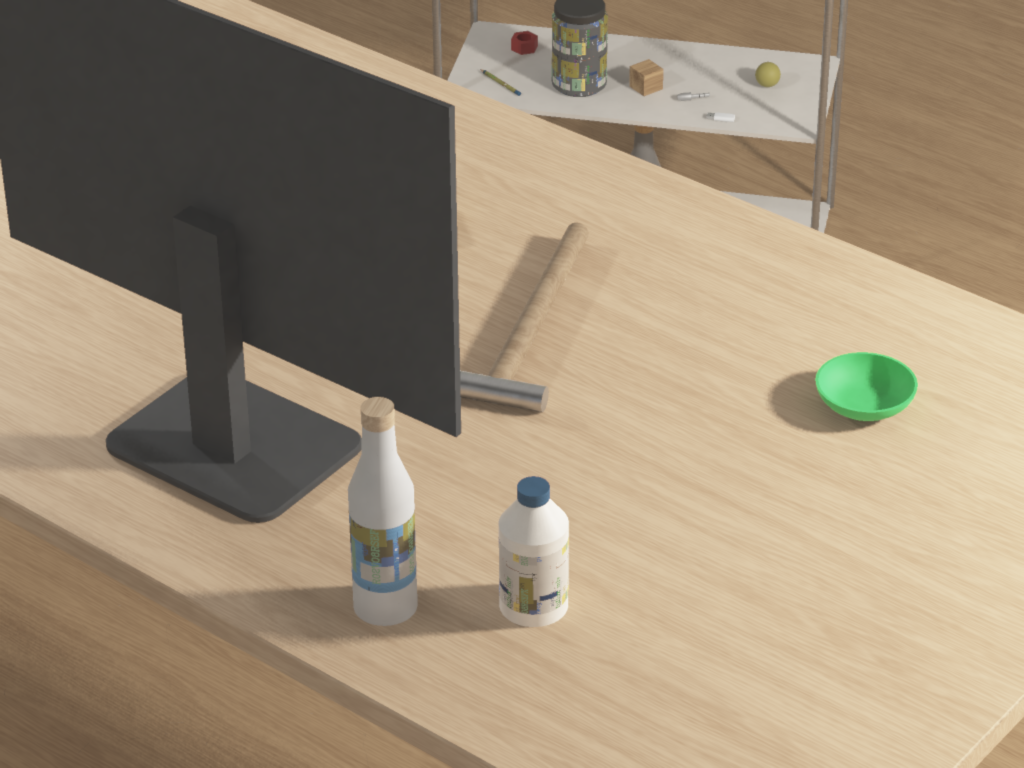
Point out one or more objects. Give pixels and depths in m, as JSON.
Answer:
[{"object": "monitor", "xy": [239, 227], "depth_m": 2.763}]

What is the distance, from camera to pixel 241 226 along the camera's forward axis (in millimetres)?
2760

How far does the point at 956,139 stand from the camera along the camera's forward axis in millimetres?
4997

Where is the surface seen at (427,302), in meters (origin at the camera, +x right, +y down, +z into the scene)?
(-0.076, -0.074, 2.651)

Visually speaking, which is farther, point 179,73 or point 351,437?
point 351,437

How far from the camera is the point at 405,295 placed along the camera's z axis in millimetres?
2665

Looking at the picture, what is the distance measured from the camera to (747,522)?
284.3 centimetres

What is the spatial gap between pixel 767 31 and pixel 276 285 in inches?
105.29

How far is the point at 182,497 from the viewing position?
2880mm

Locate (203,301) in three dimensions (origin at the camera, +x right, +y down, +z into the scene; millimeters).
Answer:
(-295, -79, 2808)

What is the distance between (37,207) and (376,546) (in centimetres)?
55.2

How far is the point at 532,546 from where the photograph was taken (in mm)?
2664

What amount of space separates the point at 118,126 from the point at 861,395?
802 millimetres

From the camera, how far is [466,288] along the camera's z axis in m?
3.168

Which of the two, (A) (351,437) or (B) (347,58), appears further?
(B) (347,58)

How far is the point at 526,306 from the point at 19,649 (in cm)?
118.1

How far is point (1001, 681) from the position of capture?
8.718ft

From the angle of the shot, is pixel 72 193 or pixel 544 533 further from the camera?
pixel 72 193
